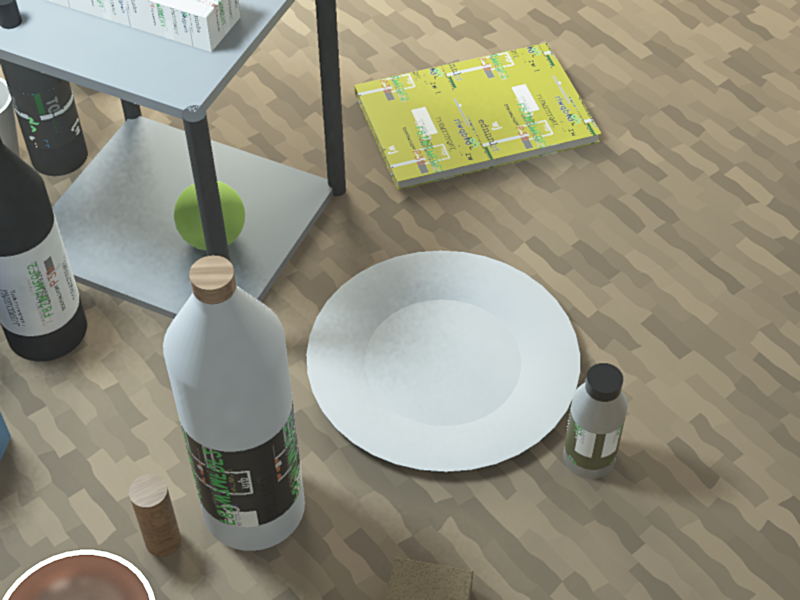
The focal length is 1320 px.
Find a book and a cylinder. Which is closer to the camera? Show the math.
Book: at (475, 115), depth ≈ 141.6 cm
Cylinder: at (155, 515), depth ≈ 105.0 cm
Comparison: 105.0 < 141.6
Closer to the camera: cylinder
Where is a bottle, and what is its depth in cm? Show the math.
Pixel: (236, 409)
Edge pixels: (179, 416), (290, 389)
Apparent span = sqrt((290 - 179)^2 + (416 - 389)^2) = 114 px
True span ≈ 8.4 cm
Distance from the camera = focal length * true span / apparent span = 1320 * 8.4 / 114 = 97.3 cm
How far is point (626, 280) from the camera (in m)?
1.29
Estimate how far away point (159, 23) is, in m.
1.06
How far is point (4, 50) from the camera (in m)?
1.06
